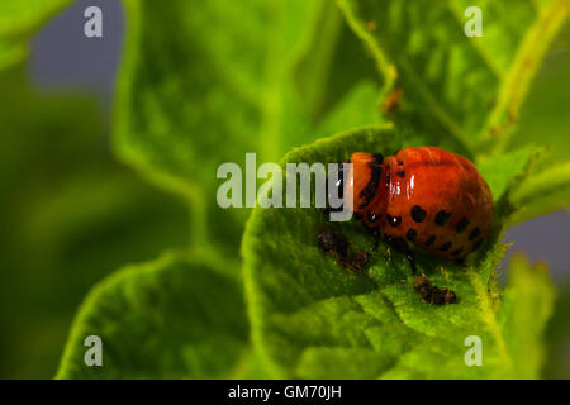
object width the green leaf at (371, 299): 1.7 cm.
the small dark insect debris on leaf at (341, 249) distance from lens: 6.8 cm.
